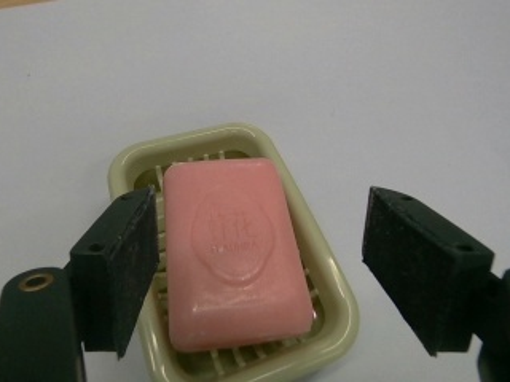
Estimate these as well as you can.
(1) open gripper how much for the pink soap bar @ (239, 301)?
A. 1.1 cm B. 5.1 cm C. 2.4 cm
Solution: B. 5.1 cm
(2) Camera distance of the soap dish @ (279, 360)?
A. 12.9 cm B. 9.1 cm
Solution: A. 12.9 cm
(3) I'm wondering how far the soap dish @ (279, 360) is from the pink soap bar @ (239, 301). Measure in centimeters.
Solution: 2.8 cm.
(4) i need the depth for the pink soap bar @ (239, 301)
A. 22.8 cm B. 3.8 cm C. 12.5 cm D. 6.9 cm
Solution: C. 12.5 cm
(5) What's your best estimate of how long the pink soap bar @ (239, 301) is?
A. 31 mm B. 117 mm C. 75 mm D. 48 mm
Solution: C. 75 mm
